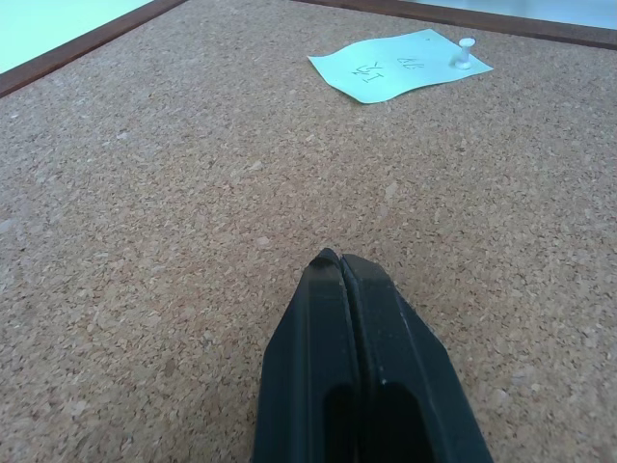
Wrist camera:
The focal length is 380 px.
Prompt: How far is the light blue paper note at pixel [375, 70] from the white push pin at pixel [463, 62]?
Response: 4 cm

